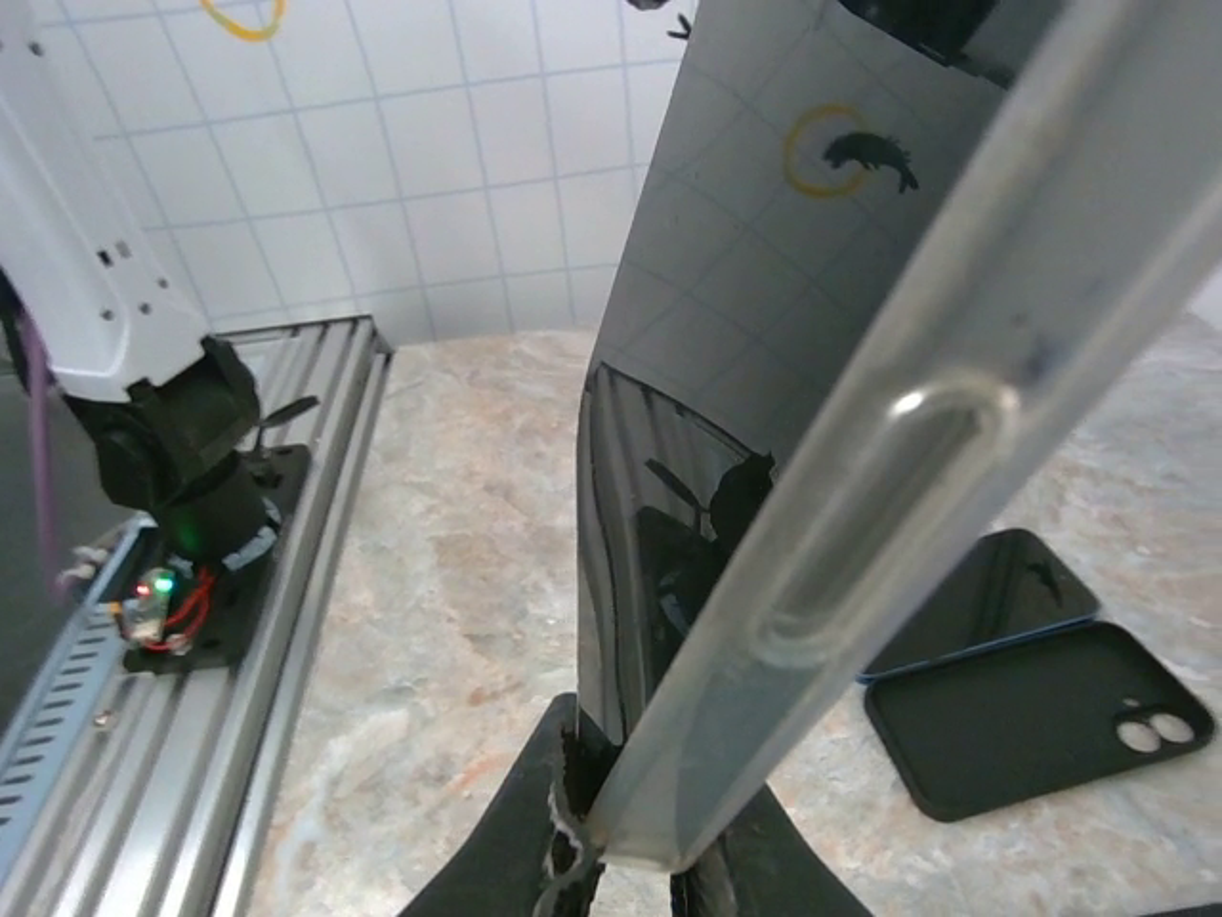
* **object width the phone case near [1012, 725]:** 7.6 cm
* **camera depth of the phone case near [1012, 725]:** 35.9 cm
